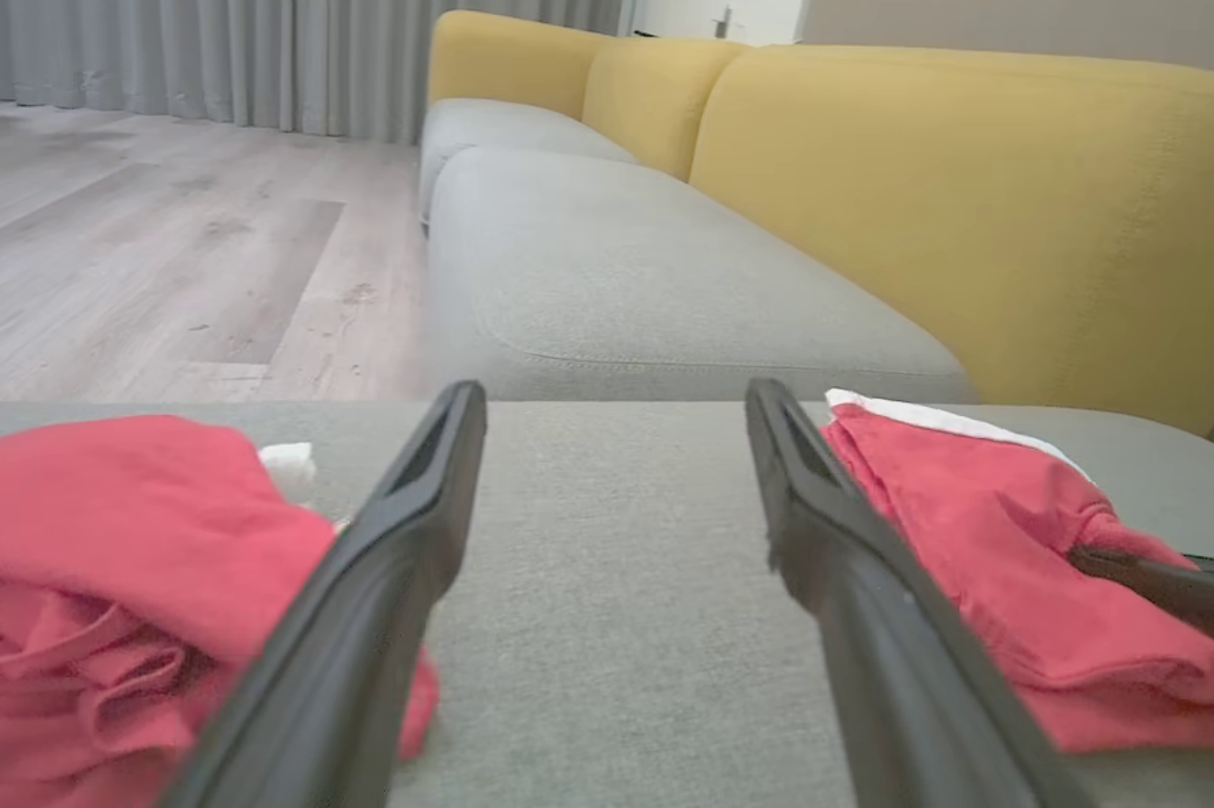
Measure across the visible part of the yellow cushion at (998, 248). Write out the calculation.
Actual size ≈ 41.3 cm
Opposite edges: (978, 389), (1026, 56)
Size in the image = √((1026 - 978)² + (389 - 56)²) = 336 px
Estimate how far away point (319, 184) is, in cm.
236.0
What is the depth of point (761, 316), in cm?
68.4
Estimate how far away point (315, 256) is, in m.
1.684
